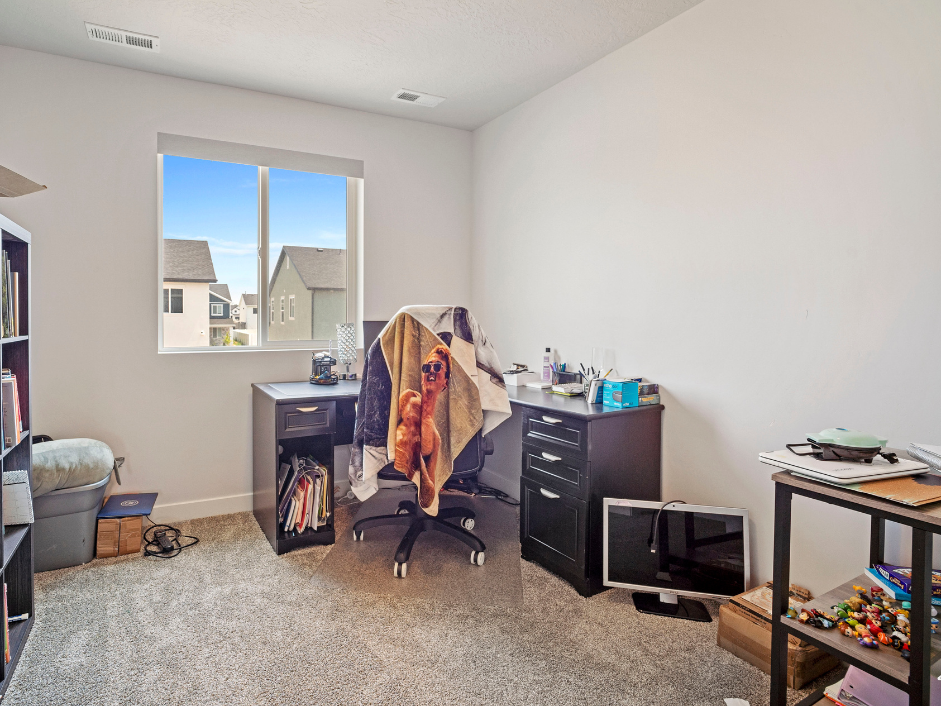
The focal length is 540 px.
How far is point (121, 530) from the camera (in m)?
2.691
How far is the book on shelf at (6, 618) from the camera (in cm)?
186.7
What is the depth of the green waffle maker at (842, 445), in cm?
150.7
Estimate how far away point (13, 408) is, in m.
1.829
